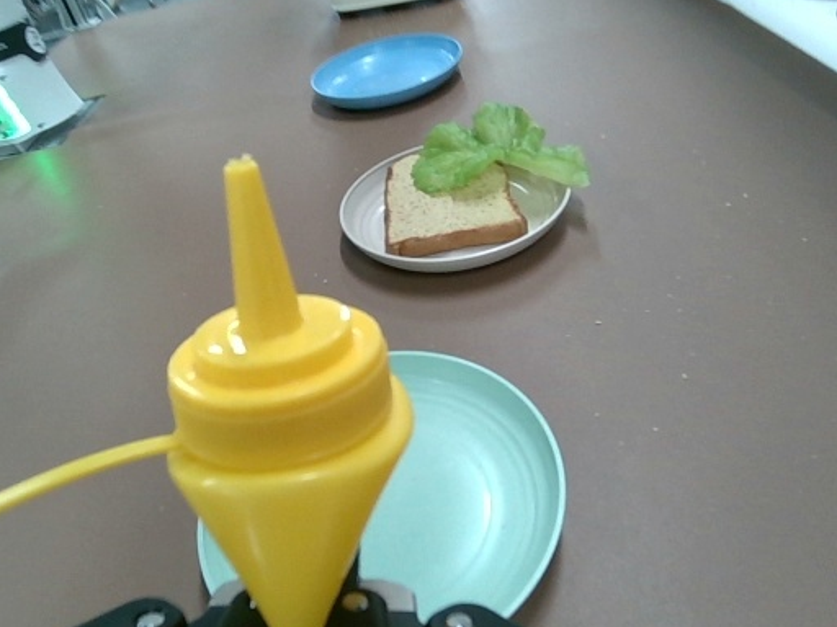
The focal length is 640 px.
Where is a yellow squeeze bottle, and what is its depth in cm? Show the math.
Position in the image: (291, 405)
Edges: (173, 408), (390, 469)
Size in pixels = √((390 - 173)² + (469 - 408)²) = 225 px
Actual size ≈ 3.6 cm
Depth = focal length · actual size / size in pixels = 640 · 3.6 / 225 = 10.2 cm
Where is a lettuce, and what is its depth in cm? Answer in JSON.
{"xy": [505, 136], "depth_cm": 56.7}
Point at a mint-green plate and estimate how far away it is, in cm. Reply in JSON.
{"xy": [466, 526], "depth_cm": 33.3}
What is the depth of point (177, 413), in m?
0.099
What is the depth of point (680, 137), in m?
0.590
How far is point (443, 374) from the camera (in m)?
0.398
